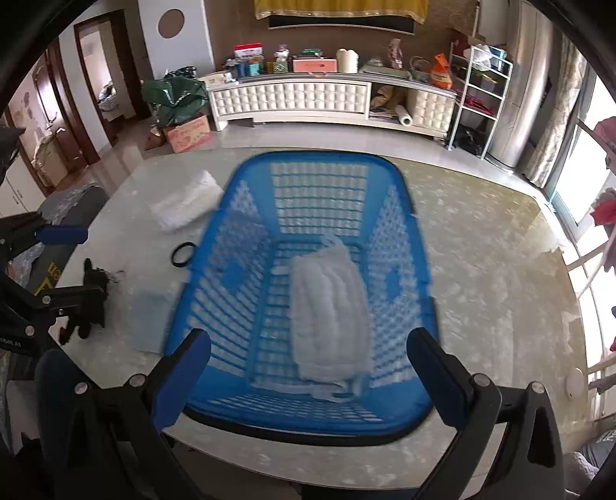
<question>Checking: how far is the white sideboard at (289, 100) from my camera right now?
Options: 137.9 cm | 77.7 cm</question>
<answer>137.9 cm</answer>
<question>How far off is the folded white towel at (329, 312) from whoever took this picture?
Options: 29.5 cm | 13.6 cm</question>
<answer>29.5 cm</answer>
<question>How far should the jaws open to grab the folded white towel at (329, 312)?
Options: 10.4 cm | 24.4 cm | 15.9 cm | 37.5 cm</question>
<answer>10.4 cm</answer>
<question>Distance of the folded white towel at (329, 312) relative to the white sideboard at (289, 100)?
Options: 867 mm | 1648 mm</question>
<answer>1648 mm</answer>
